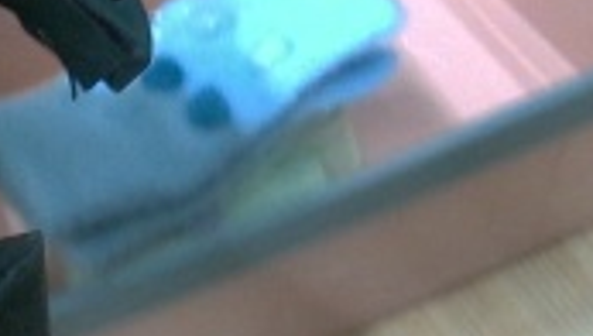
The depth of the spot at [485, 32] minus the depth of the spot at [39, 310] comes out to 23.7 centimetres.
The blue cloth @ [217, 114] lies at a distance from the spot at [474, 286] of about 10.5 centimetres.
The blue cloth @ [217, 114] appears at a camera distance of 21.4 centimetres.
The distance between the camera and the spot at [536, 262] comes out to 25.3 centimetres.
